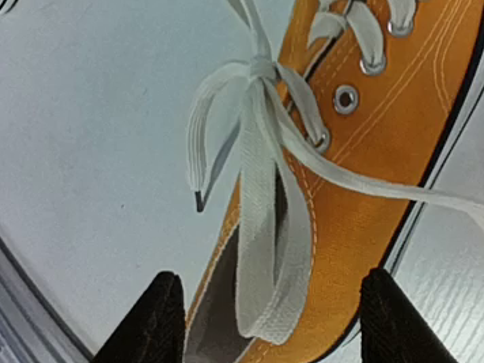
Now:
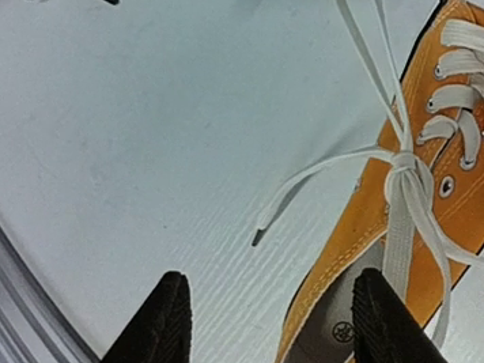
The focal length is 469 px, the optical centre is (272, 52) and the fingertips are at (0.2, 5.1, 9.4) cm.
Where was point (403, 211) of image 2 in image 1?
[254, 129]
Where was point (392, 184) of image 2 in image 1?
[243, 99]
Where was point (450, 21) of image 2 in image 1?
out of view
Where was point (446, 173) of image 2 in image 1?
[339, 81]
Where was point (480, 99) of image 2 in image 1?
out of view
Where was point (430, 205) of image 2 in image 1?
[312, 123]
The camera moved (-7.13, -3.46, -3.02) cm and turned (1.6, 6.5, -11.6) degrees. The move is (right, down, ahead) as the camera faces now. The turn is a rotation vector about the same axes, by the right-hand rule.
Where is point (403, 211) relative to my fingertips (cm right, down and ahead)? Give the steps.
Match in image 1: (254, 129)
Lens distortion: significant, but it mostly cancels in the depth
Corrected for the turn = (254, 129) rotated by (-1.6, -6.5, 11.6) degrees = (184, 133)
Shift in x = 184 - 403 = -219 px
Pixels from centre = 184 - 272 = -88 px
Depth = (focal length × move right - pixels from centre × move ahead) / shift = (469 × (-7.13) - (-88) × (-3.02)) / (-219) = (-3343.97 - 265.76) / (-219) = -3609.73 / (-219) = 16.5 cm
Right of the camera ≈ 4.9 cm
Down from the camera ≈ 6.0 cm
From the fingertips = (right, down, depth) - fingertips = (4.9, 6.0, 16.5) - (0.2, 5.1, 9.4) = (4.7, 0.9, 7.1) cm
Between the fingers? no
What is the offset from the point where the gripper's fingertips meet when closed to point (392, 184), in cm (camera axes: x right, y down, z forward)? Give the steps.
Match in image 1: (243, 99)
Lens distortion: small
Corrected for the turn = (243, 99) rotated by (-1.6, -6.5, 11.6) degrees = (179, 101)
Shift in x = 179 - 392 = -213 px
Pixels from centre = 179 - 272 = -93 px
Depth = (focal length × move right - pixels from centre × move ahead) / shift = (469 × (-7.13) - (-93) × (-3.02)) / (-213) = (-3343.97 - 280.86) / (-213) = -3624.83 / (-213) = 17.0 cm
Right of the camera ≈ 4.6 cm
Down from the camera ≈ 5.0 cm
From the fingertips = (right, down, depth) - fingertips = (4.6, 5.0, 17.0) - (0.2, 5.1, 9.4) = (4.4, -0.1, 7.6) cm
Between the fingers? no
